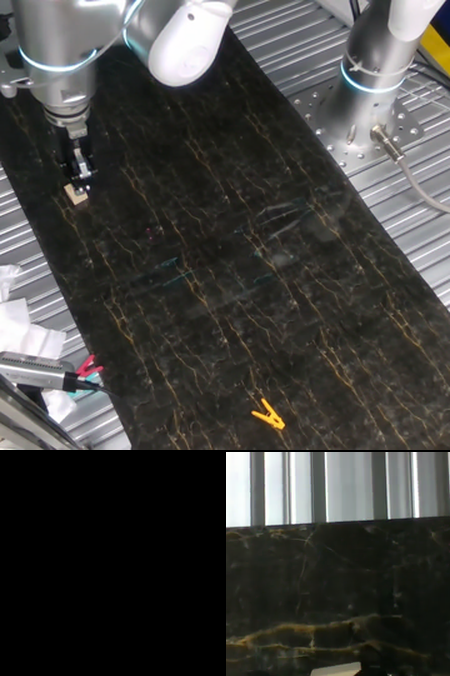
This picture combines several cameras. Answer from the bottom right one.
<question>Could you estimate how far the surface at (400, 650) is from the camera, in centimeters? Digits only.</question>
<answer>28.6</answer>
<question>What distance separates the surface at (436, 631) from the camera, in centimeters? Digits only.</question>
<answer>28.6</answer>
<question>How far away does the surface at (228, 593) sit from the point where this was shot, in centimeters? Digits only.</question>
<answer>29.1</answer>
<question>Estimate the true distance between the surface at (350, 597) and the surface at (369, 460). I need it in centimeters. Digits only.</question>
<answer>9.0</answer>
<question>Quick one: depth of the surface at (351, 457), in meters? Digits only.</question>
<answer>0.297</answer>
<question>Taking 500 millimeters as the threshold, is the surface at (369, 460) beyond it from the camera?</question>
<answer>no</answer>
